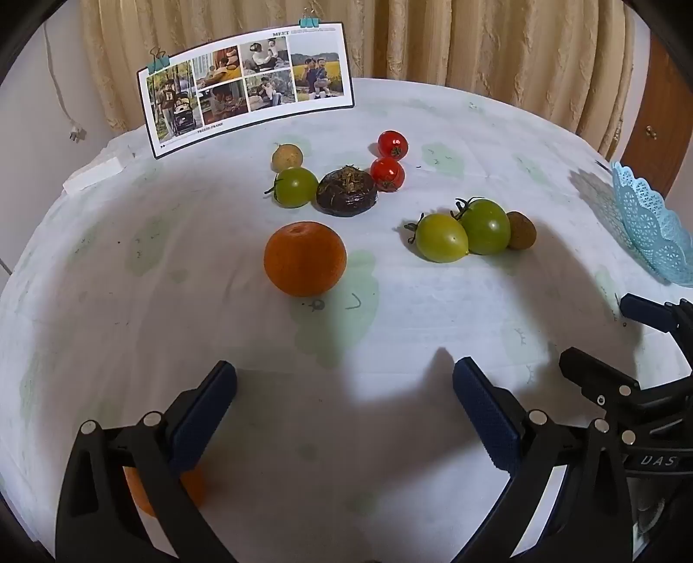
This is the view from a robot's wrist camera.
depth at the orange at (306, 259):
11.4 cm.
closer one (the photo card at (247, 82), the dark round fruit at (347, 192)):
The dark round fruit.
camera depth of the white tablecloth at (217, 303):
13.5 cm.
distance from camera to the brown fruit at (521, 231):
14.2 cm.
camera range to pixel (326, 461):
9.0 cm.
